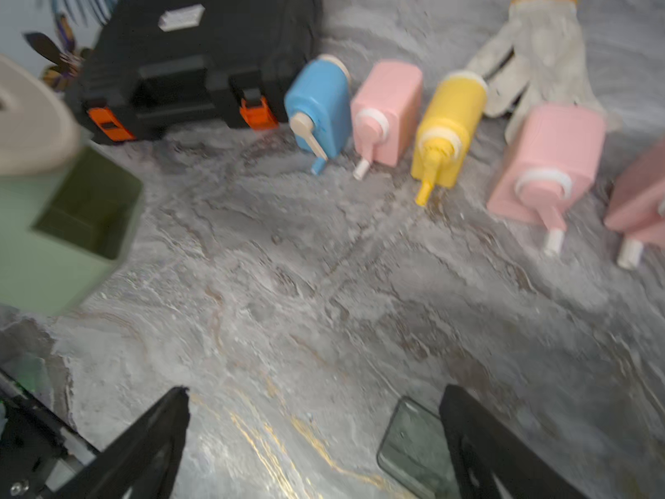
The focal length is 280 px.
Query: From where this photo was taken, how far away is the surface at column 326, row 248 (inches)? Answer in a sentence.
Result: It's roughly 12.2 inches from the lens.
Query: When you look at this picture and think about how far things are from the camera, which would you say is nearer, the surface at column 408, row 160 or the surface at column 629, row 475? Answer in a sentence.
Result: Pretty sure it's the surface at column 629, row 475.
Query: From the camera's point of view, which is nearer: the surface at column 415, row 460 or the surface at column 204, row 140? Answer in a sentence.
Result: The surface at column 415, row 460 is nearer the lens.
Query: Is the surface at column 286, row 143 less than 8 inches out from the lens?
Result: no
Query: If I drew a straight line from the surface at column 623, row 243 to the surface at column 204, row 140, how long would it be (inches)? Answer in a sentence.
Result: My estimate is 19.4 inches.
